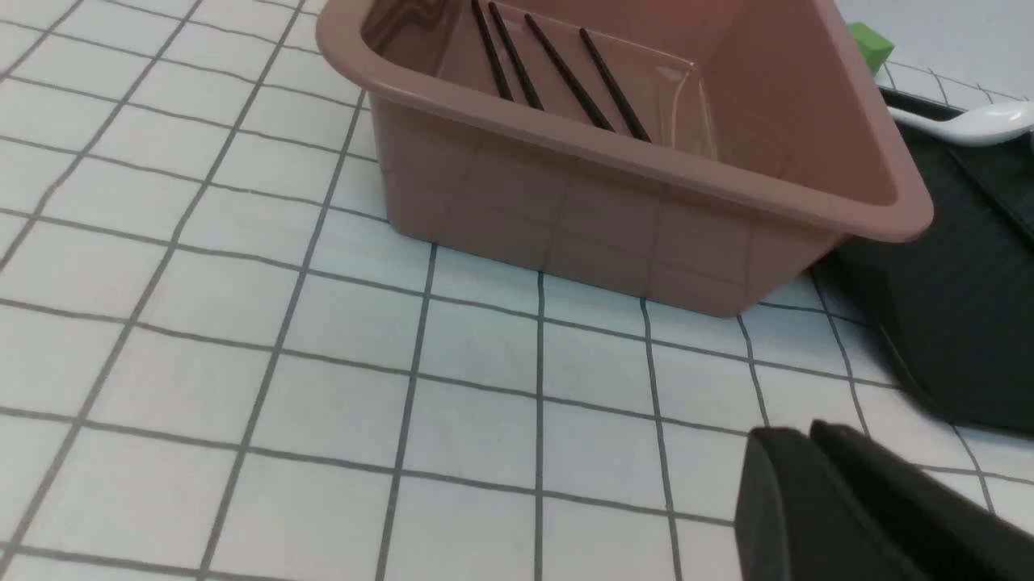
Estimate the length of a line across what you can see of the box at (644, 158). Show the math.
Physical span ≈ 20.7 cm
Edges: (379, 158), (911, 158)
Span in pixels = 911 - 379 = 532 px
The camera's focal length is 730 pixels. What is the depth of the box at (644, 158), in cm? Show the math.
Depth = focal length · physical span / span in pixels = 730 · 20.7 / 532 = 28.4 cm
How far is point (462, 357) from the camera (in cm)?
27.6
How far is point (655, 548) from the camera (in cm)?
24.2
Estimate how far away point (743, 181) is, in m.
0.244
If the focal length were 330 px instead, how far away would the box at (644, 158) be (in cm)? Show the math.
Depth = focal length · physical span / span in pixels = 330 · 20.7 / 532 = 12.8 cm
